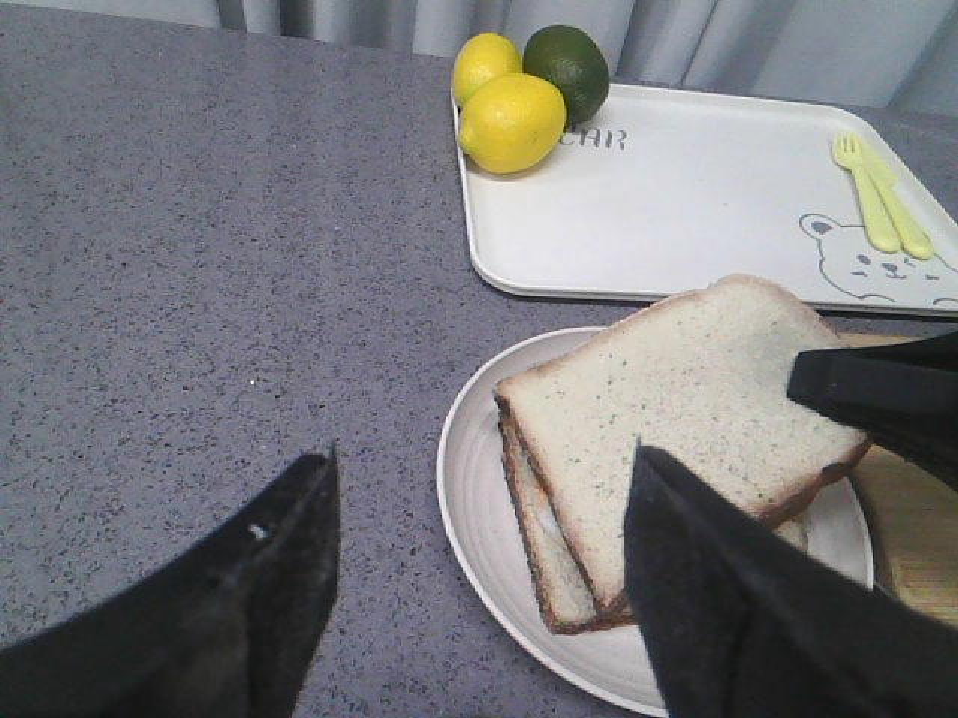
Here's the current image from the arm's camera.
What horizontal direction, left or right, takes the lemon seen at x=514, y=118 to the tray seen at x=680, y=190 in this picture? right
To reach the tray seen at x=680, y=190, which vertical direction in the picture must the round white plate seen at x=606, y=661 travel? up
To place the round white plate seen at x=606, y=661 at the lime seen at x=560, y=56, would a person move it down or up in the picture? up
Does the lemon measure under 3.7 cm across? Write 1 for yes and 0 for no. 0
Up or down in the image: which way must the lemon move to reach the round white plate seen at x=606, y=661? down
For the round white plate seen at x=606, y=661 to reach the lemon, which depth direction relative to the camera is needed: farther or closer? farther
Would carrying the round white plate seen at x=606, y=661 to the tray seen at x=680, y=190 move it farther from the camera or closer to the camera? farther
